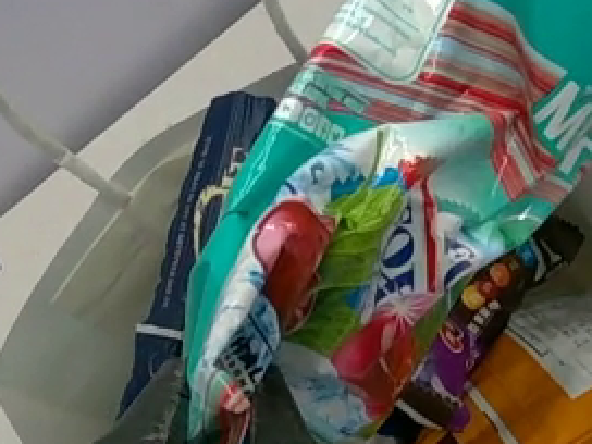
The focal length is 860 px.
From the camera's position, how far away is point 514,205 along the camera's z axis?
0.152 metres

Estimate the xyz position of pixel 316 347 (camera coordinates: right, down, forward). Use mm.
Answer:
(3, 21, 142)

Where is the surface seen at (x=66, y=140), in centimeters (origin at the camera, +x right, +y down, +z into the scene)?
(-16.8, -5.9, 62.4)

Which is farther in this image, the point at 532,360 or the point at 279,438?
the point at 532,360

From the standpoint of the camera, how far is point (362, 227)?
0.440 ft

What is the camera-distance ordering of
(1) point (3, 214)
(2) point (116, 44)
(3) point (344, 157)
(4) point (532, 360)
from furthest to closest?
(1) point (3, 214) → (2) point (116, 44) → (4) point (532, 360) → (3) point (344, 157)

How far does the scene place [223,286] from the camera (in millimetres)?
126

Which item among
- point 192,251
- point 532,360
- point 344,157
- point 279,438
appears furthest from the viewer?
point 532,360

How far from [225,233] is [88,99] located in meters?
0.503

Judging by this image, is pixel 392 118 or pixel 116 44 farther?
pixel 116 44

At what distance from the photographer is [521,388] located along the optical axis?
0.270 meters

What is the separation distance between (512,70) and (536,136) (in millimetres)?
13

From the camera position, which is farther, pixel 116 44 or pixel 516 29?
pixel 116 44

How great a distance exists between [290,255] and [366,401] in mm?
40

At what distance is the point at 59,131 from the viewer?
0.612 m

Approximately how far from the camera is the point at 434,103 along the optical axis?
142mm

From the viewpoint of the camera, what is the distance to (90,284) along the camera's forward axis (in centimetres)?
29.8

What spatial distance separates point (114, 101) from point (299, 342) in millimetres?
511

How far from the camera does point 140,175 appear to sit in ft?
0.962

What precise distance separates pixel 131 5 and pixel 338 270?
47.3 centimetres

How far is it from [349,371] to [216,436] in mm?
35

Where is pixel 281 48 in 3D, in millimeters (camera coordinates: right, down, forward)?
(-10, -117, 593)

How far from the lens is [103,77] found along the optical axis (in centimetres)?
60.1
